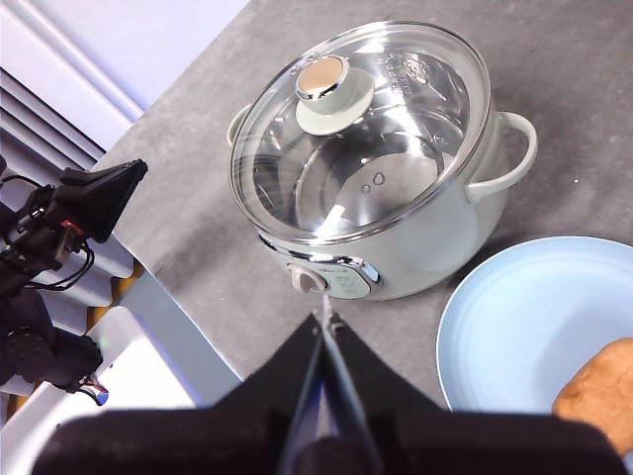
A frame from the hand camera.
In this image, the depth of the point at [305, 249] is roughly 0.355 metres.
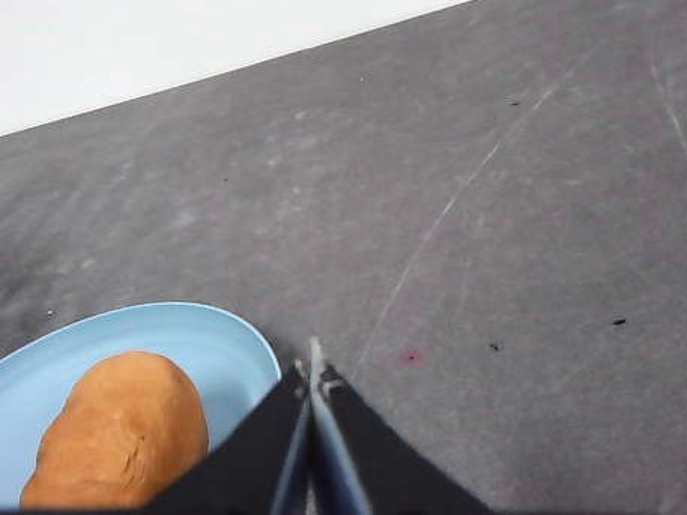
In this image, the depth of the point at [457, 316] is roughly 0.329 metres.
